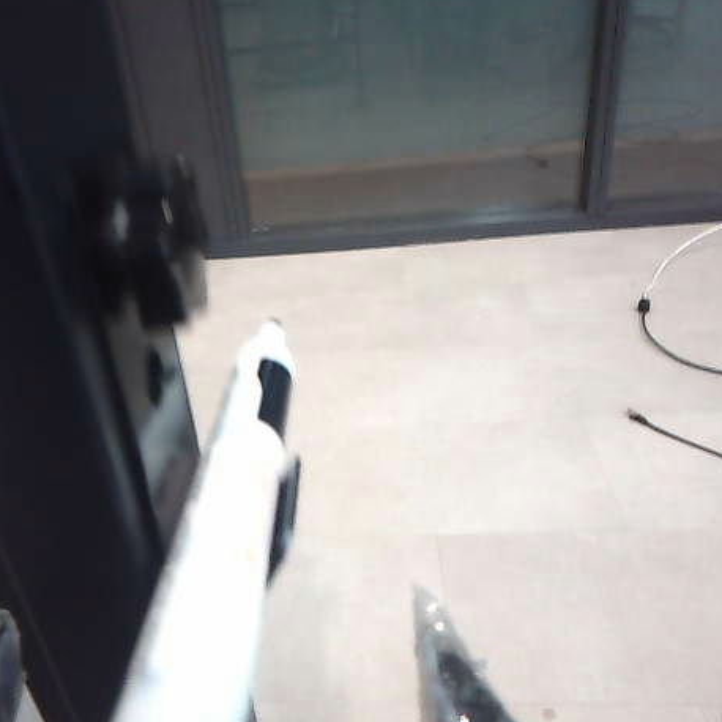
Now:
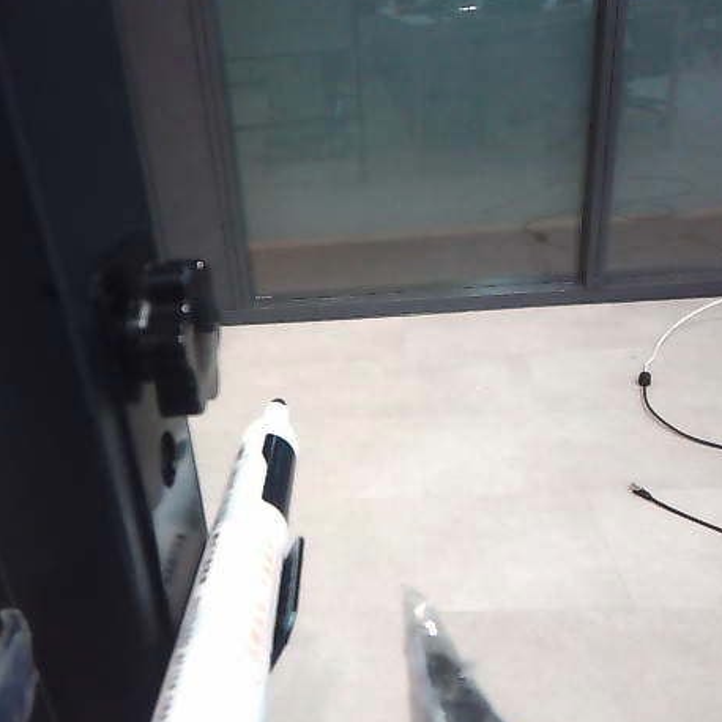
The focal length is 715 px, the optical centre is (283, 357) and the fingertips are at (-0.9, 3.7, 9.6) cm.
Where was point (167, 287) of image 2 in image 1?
[147, 193]
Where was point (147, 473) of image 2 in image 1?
[131, 392]
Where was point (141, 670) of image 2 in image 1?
[128, 594]
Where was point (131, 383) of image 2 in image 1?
[109, 294]
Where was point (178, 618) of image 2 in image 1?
[168, 539]
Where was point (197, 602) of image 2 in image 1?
[188, 520]
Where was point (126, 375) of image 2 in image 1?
[103, 284]
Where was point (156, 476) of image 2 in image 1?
[142, 395]
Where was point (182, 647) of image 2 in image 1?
[171, 565]
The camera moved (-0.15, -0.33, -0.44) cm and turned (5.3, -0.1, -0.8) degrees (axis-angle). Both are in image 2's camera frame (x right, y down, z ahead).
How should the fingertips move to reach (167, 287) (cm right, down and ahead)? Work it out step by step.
In image 1: (147, 193)
Lens distortion: small
Corrected for the turn = (147, 193) rotated by (-5.3, 0.1, 0.8) degrees = (152, 260)
Shift in y = 260 - 287 = -27 px
Pixels from centre = 260 - 357 = -97 px
Depth = (focal length * move down - pixels from centre * move ahead) / shift = (715 * (-0.33) - (-97) * (-0.44)) / (-27) = (-235.95 - 42.68) / (-27) = -278.63 / (-27) = 10.3 cm
Right of the camera = (x - centre x) * depth / focal length = (167 - 283) * 10.3 / 715 = -1.7 cm
Down from the camera = (y - centre y) * depth / focal length = (287 - 357) * 10.3 / 715 = -1.0 cm
Offset = (right, down, depth) - fingertips = (-1.7, -1.0, 10.3) - (-0.9, 3.7, 9.6) = (-0.8, -4.7, 0.7) cm
Between the fingers? no
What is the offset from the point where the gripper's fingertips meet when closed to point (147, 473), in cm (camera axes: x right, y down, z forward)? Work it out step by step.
In image 1: (131, 392)
Lens distortion: small
Corrected for the turn = (131, 392) rotated by (-5.3, 0.1, 0.8) degrees = (130, 457)
Shift in x = 130 - 147 = -17 px
Pixels from centre = 130 - 283 = -153 px
Depth = (focal length * move right - pixels from centre * move ahead) / shift = (715 * (-0.15) - (-153) * (-0.44)) / (-17) = (-107.25 - 67.32) / (-17) = -174.57 / (-17) = 10.3 cm
Right of the camera = (x - centre x) * depth / focal length = (147 - 283) * 10.3 / 715 = -2.0 cm
Down from the camera = (y - centre y) * depth / focal length = (473 - 357) * 10.3 / 715 = 1.7 cm
Offset = (right, down, depth) - fingertips = (-2.0, 1.7, 10.3) - (-0.9, 3.7, 9.6) = (-1.1, -2.0, 0.7) cm
Between the fingers? no
